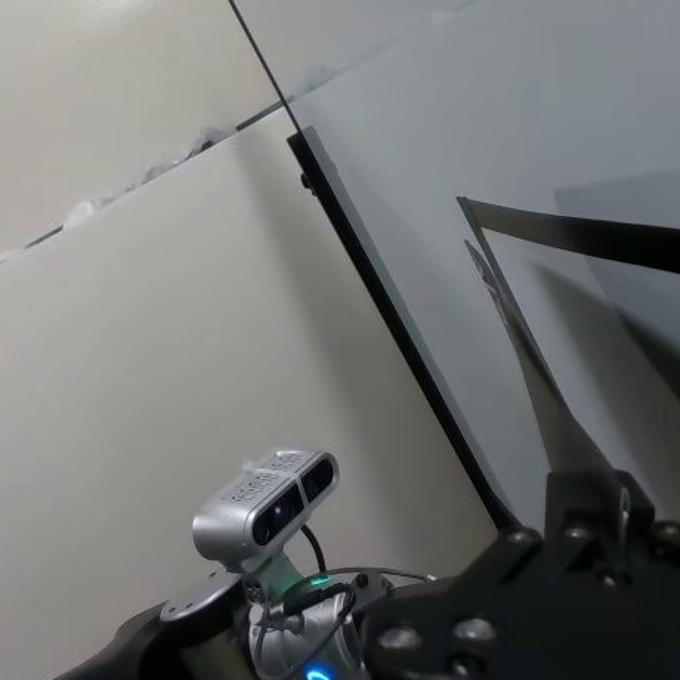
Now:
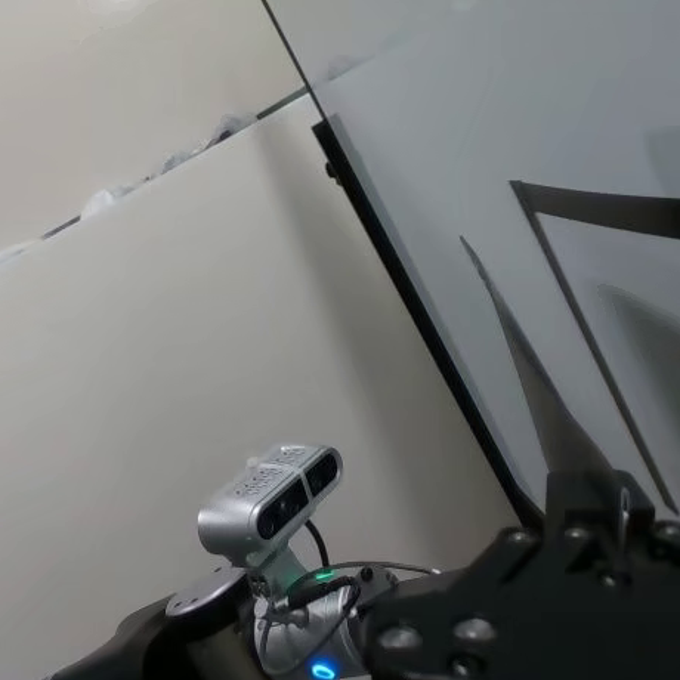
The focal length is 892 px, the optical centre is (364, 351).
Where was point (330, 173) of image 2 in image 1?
[305, 184]
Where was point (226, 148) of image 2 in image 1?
[207, 159]
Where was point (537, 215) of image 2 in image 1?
[482, 229]
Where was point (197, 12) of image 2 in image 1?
[177, 26]
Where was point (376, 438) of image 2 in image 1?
[354, 443]
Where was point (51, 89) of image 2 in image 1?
[33, 101]
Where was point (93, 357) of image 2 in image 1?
[75, 365]
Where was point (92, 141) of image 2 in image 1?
[74, 152]
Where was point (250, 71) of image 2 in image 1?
[230, 83]
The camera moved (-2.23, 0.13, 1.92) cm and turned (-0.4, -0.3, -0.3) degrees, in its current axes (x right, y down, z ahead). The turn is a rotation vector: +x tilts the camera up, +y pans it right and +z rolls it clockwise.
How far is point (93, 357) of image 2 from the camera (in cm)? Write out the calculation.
Match in image 1: (75, 365)
Lens distortion: small
Corrected for the turn = (75, 365) rotated by (0.4, 0.3, 0.3) degrees = (80, 357)
Disparity in x = 80 - 93 = -13 px
Pixels from centre = 80 - 364 = -284 px
Depth = (focal length · move right - pixels from centre · move ahead) / disparity = (892 · (-2.23) - (-284) · 1.92) / (-13) = (-1989.16 - (-545.28)) / (-13) = -1443.88 / (-13) = 111.1 cm
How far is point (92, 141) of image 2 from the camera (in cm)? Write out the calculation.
Match in image 1: (74, 152)
Lens distortion: small
Corrected for the turn = (74, 152) rotated by (0.4, 0.3, 0.3) degrees = (80, 144)
Disparity in x = 80 - 92 = -12 px
Pixels from centre = 80 - 364 = -284 px
Depth = (focal length · move right - pixels from centre · move ahead) / disparity = (892 · (-2.23) - (-284) · 1.92) / (-12) = (-1989.16 - (-545.28)) / (-12) = -1443.88 / (-12) = 120.3 cm
